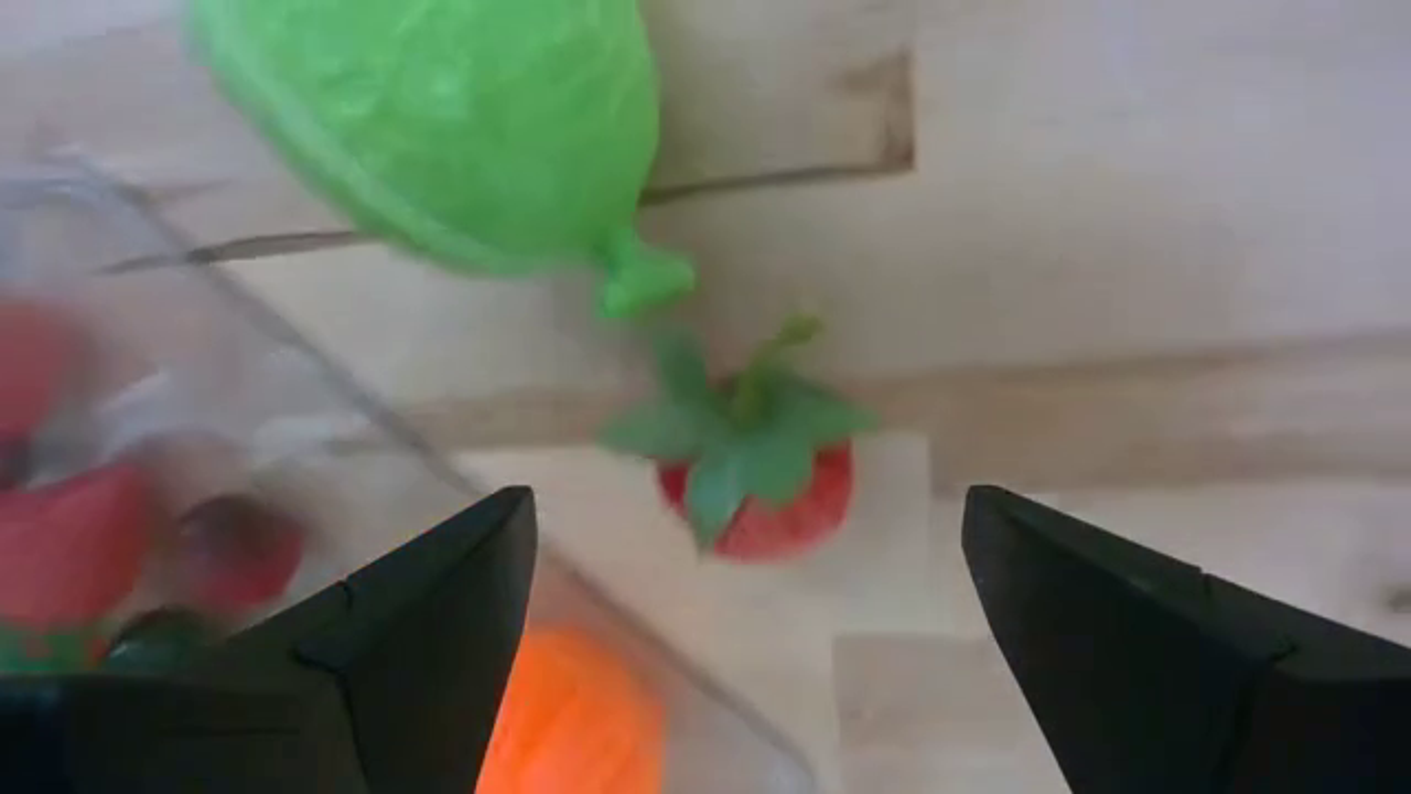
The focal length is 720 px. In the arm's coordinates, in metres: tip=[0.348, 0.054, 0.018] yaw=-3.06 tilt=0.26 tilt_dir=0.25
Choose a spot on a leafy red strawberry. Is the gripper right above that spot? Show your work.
Leafy red strawberry: at (76, 526)
Spot straight below the gripper: (771, 512)
Error right in the image ≈ -0.148 m
Error up in the image ≈ -0.026 m
Image right, in the arm's axes = (cos(yaw), sin(yaw)) = (cos(-3.06), sin(-3.06)) = (-0.997, -0.082)
Image up, in the arm's axes = (-sin(yaw), cos(yaw)) = (0.082, -0.997)
Move = error right × image right + error up × image up = -0.148 × (-0.997, -0.082) + (-0.026) × (0.082, -0.997) = (0.145, 0.038) m
Goal = tip + move = (0.348, 0.054) + (0.145, 0.038) = (0.493, 0.092) m
Length of the move = √(0.145² + 0.038²) = 0.150 m
Lined up (within 0.02 m)? 0.150 ≥ 0.02, so no
